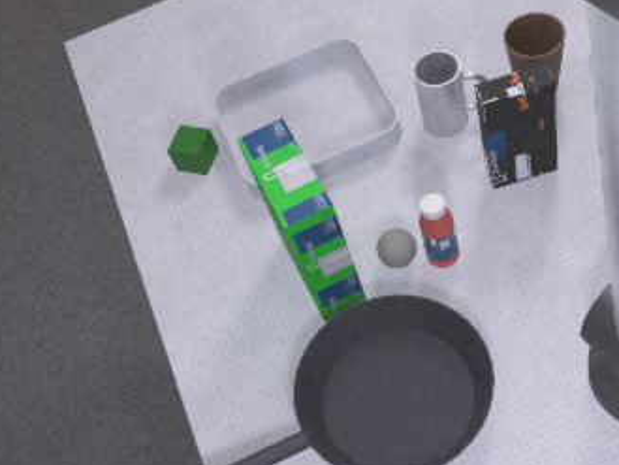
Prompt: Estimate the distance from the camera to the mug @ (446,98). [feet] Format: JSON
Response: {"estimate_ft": 4.5}

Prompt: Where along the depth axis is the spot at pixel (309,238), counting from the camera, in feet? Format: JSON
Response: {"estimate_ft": 3.8}

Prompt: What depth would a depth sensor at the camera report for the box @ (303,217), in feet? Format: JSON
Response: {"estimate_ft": 3.7}

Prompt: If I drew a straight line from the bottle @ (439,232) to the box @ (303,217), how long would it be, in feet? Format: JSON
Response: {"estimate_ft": 0.7}

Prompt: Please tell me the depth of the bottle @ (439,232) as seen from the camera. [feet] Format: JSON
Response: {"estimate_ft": 4.1}

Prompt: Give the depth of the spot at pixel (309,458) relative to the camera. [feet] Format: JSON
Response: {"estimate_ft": 4.0}

